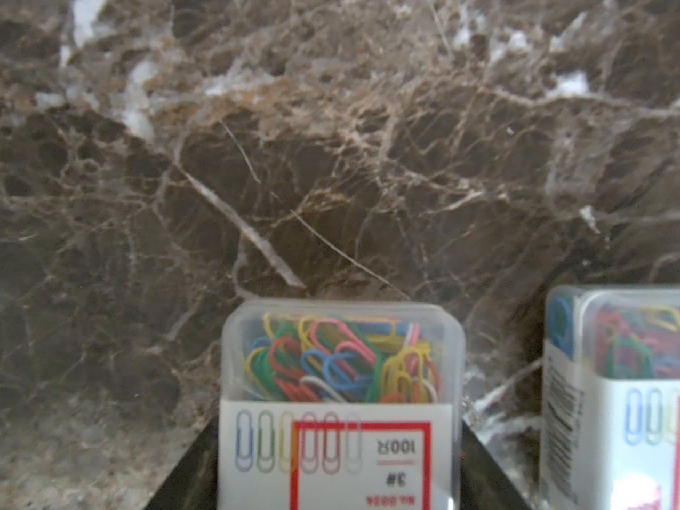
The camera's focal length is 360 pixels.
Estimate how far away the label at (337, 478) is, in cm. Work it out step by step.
True size ≈ 4.7 cm
Opposite edges: (219, 476), (451, 480)
Size in the image = sqrt((451 - 219)^2 + (480 - 476)^2) = 232 px
Distance = focal length * true size / size in the image = 360 * 4.7 / 232 = 7.3 cm
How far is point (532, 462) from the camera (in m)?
0.100
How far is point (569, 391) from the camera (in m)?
0.083
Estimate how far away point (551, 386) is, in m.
0.092
